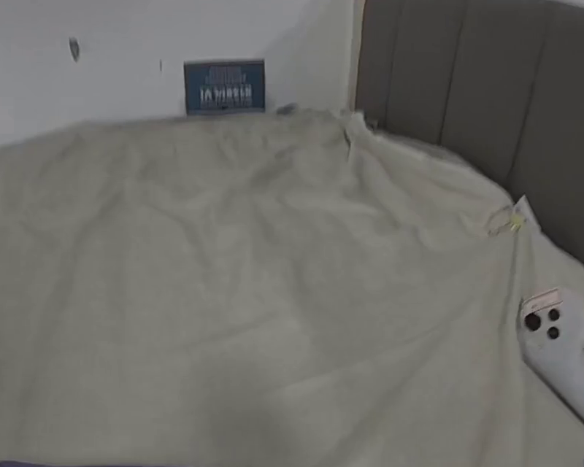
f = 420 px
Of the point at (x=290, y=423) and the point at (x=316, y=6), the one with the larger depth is the point at (x=316, y=6).
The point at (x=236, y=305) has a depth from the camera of 316 mm.
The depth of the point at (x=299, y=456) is 212 mm.
